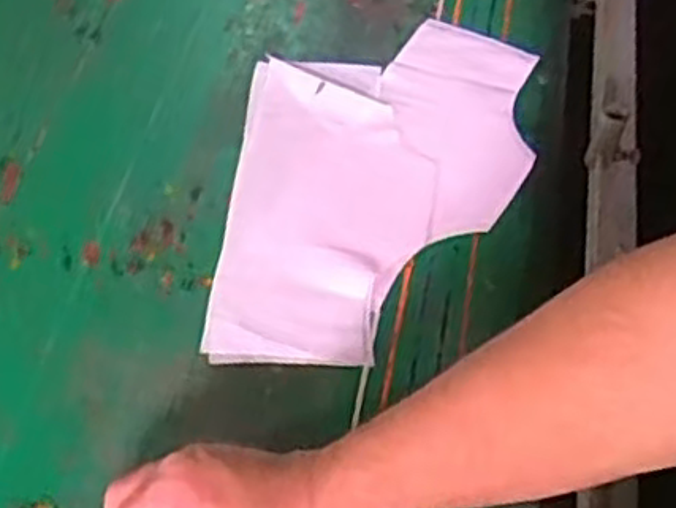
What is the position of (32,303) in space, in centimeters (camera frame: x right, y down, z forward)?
(-22.0, 3.4, 71.4)

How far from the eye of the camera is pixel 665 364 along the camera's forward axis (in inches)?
17.08

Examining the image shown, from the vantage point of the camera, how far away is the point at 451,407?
0.491 metres

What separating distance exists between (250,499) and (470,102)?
446mm

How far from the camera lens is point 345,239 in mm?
748

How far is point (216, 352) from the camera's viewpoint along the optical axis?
2.239 ft

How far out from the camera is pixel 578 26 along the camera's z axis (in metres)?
0.968

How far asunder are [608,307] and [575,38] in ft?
1.854

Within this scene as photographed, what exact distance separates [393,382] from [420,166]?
0.643ft

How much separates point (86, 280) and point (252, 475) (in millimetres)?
261

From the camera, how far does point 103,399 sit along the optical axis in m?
0.674

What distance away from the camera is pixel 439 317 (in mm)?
716

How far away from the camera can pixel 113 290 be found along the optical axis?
72.2 cm

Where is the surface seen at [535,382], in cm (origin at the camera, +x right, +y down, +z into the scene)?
(9.4, 6.0, 46.6)

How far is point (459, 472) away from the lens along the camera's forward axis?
19.40 inches

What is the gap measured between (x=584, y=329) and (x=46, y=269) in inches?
16.90

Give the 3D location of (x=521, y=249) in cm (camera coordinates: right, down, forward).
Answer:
(14.3, -0.4, 75.3)

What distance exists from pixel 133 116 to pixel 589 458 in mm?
549
